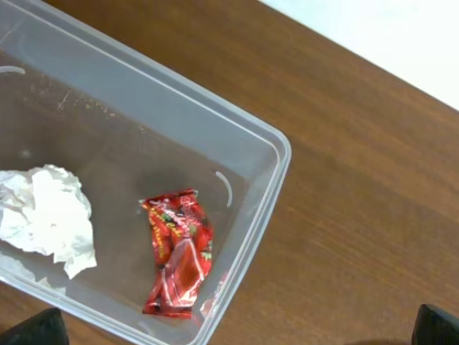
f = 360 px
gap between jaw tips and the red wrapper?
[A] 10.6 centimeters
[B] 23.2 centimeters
[B] 23.2 centimeters

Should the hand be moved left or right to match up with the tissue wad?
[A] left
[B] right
[A] left

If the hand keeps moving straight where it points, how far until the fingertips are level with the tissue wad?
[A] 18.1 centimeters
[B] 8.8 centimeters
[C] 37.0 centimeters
[A] 18.1 centimeters

